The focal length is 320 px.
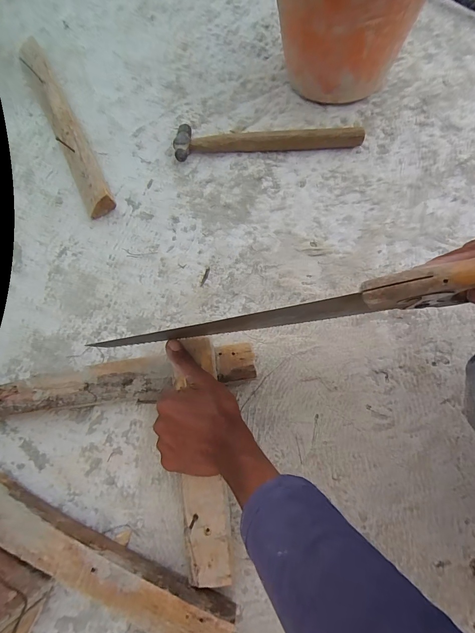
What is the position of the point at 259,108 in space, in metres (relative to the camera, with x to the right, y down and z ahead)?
(0.043, -0.406, 0.622)

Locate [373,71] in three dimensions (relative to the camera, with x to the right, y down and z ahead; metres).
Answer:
(0.239, -0.433, 0.563)

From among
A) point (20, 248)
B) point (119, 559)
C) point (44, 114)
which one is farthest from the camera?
point (44, 114)

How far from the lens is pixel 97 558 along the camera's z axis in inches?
14.03

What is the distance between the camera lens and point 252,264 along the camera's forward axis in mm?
515

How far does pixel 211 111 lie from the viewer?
62.4 centimetres

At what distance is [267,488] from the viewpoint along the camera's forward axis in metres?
0.249

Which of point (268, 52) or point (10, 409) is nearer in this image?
point (10, 409)

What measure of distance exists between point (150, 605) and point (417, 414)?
1.282 ft

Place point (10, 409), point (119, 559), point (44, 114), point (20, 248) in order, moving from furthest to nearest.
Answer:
point (44, 114) → point (20, 248) → point (10, 409) → point (119, 559)

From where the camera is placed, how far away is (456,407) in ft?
1.419

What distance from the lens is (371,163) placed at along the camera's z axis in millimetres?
573

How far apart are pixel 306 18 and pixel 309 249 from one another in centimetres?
33.6

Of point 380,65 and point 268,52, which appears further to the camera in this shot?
point 268,52

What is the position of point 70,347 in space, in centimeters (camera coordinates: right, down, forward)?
(-24.9, 4.7, 47.7)

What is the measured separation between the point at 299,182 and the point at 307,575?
54.7cm

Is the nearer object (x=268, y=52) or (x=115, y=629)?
(x=115, y=629)

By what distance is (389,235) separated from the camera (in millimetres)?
523

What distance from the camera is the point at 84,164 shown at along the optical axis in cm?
53.4

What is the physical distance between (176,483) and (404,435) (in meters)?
0.306

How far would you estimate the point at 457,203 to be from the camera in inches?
21.26

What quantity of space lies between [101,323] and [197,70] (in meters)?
0.556

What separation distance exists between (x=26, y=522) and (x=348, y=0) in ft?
2.592
